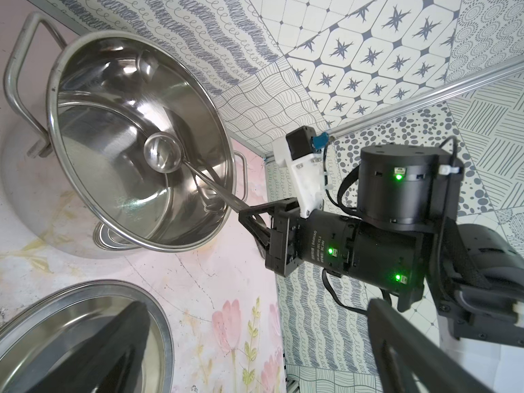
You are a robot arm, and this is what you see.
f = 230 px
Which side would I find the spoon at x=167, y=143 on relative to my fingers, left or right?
Left.
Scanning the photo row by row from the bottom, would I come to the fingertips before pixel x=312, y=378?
No.
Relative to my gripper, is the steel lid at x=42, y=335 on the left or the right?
Left.
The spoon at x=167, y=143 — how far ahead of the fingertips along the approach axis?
377 millimetres.
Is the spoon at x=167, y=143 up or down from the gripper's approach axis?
Down.
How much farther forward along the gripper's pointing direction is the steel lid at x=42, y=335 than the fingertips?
103 millimetres.
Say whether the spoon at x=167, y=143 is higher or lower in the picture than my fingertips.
Higher.
